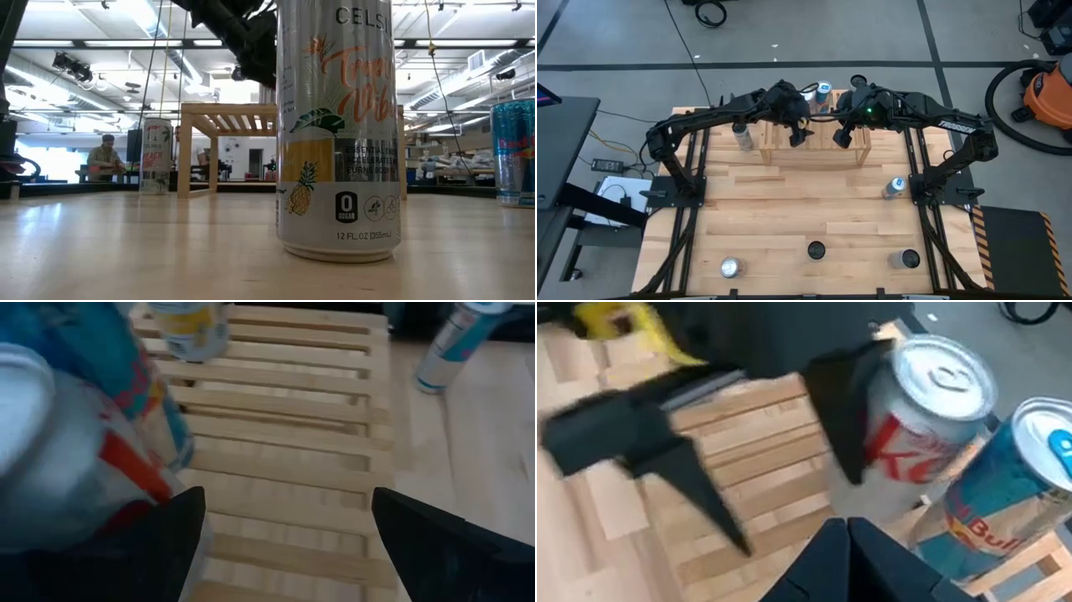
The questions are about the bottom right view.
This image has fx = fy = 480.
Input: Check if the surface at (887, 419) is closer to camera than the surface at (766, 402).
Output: yes
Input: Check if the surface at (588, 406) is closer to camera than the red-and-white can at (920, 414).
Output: yes
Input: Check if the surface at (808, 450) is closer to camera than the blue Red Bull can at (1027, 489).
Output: no
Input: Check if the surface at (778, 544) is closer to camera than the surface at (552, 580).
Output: yes
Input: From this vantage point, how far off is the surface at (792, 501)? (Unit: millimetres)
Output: 322 mm
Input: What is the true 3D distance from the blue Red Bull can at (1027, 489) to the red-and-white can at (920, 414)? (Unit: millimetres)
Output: 58 mm
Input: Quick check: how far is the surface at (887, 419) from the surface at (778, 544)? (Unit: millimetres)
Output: 118 mm
